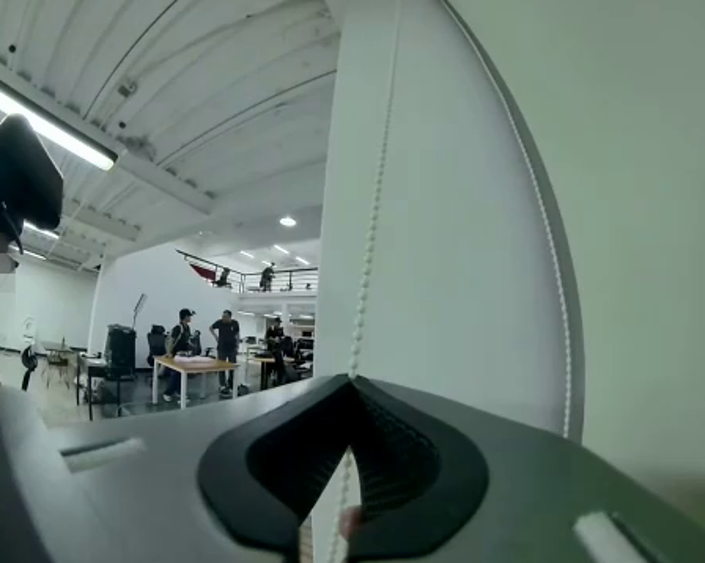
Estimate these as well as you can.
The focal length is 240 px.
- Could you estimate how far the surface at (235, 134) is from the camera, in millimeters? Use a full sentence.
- The camera is separated from the surface at (235, 134) by 1277 mm.
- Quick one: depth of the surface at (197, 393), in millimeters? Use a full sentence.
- Relative to the camera, the surface at (197, 393) sits at a depth of 3149 mm.
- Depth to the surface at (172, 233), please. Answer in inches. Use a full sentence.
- From the viewpoint of this photo, the surface at (172, 233) is 86.6 in away.
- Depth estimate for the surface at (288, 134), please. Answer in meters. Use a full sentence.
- The range from the camera to the surface at (288, 134) is 1.306 m.
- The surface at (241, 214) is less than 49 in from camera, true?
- no
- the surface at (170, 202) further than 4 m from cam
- no
